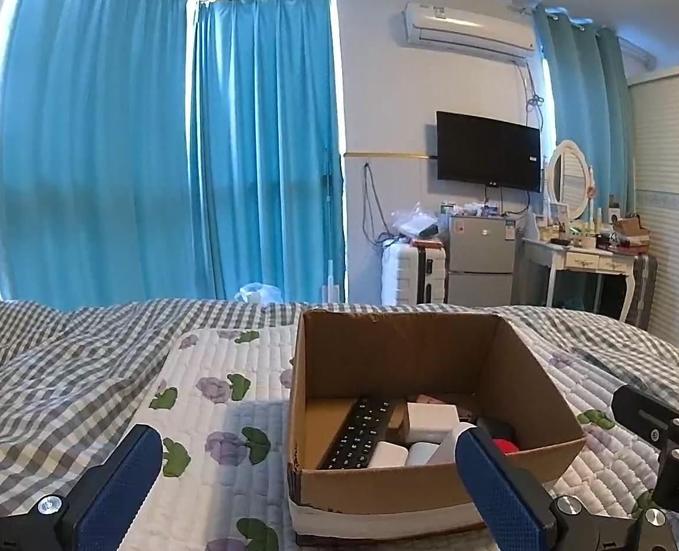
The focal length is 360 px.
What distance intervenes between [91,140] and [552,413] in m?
1.442

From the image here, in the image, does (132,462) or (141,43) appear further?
(141,43)

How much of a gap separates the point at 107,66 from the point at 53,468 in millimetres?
1490

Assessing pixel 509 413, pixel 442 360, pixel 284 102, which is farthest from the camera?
pixel 284 102

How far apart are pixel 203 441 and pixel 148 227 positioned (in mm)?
1453

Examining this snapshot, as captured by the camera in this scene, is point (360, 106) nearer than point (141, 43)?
No

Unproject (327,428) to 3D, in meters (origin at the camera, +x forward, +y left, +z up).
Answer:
(0.323, 0.010, -0.146)

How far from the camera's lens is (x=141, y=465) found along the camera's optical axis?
75mm

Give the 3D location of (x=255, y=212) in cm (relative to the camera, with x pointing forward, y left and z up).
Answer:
(213.5, 50.1, 39.1)

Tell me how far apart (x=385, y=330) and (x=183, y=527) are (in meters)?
0.248

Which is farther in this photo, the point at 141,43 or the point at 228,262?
the point at 228,262

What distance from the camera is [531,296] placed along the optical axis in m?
1.967

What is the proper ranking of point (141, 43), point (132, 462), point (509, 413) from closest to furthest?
point (132, 462), point (509, 413), point (141, 43)

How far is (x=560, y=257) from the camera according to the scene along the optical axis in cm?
167.2

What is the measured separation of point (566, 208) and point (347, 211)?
1380mm

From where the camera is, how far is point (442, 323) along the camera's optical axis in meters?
0.347

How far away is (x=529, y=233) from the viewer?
76.82 inches

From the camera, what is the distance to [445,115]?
6.244 feet

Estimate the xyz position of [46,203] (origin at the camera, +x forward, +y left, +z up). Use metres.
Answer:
(0.823, 0.879, 0.262)

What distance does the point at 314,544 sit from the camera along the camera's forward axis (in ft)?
0.663

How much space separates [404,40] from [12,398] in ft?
7.890

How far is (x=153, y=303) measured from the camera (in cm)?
57.5

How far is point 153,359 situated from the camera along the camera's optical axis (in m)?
0.381
